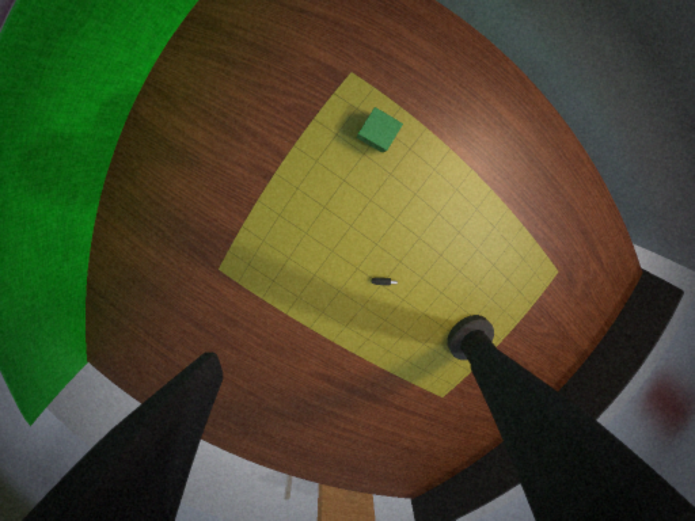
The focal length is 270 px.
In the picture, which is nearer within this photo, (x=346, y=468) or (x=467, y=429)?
(x=467, y=429)

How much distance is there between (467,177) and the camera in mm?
359

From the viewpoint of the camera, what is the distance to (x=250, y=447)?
55.6 cm

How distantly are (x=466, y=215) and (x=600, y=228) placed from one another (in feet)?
1.17

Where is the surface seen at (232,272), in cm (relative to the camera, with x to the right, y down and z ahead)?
(-17.9, 1.8, 39.6)

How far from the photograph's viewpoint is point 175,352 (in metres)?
0.45

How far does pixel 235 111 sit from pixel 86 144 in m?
0.25

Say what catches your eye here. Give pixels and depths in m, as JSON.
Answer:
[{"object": "block", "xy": [379, 130], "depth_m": 0.299}, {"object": "plug", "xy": [383, 281], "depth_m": 0.396}]

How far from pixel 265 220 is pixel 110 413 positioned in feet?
8.97

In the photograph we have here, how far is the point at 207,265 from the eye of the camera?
15.44 inches

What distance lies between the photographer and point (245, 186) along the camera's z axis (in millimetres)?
356

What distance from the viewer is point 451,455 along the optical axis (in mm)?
601

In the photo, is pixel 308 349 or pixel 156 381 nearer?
pixel 308 349

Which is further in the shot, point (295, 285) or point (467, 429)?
point (467, 429)

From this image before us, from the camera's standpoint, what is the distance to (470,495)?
0.55 meters

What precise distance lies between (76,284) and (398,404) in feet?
2.41

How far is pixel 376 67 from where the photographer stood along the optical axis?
306mm

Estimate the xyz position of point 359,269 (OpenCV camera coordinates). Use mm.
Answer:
(17, 13, 400)
